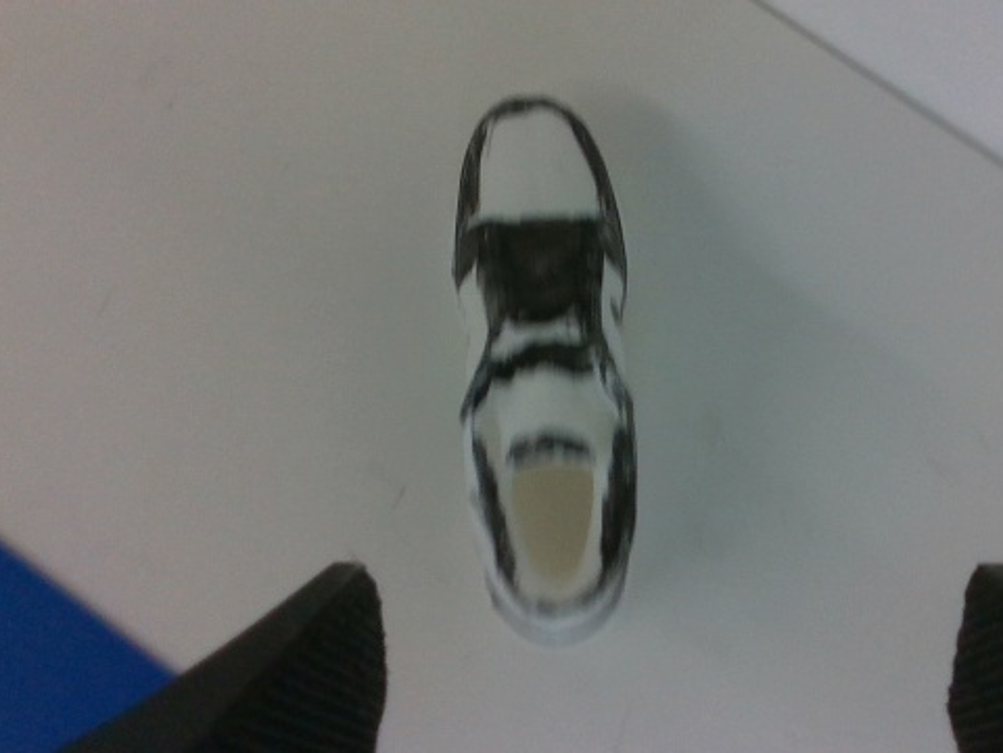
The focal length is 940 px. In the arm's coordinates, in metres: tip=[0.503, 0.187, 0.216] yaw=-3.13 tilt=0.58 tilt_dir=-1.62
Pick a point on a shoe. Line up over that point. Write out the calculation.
Shoe: at (542, 262)
Spot straight below the gripper: (617, 605)
Gap right in the image ≈ -0.025 m
Gap up in the image ≈ 0.093 m
Image right, in the arm's axes = (cos(yaw), sin(yaw)) = (cos(-3.13), sin(-3.13)) = (-1.000, -0.012)
Image up, in the arm's axes = (-sin(yaw), cos(yaw)) = (0.012, -1.000)
Move = gap right × image right + gap up × image up = -0.025 × (-1.000, -0.012) + 0.093 × (0.012, -1.000) = (0.026, -0.093) m
Goal = tip + move = (0.503, 0.187) + (0.026, -0.093) = (0.529, 0.094) m
Length of the move = √(0.026² + (-0.093)²) = 0.097 m
Lined up already (within 0.02 m)? 0.097 ≥ 0.02, so no
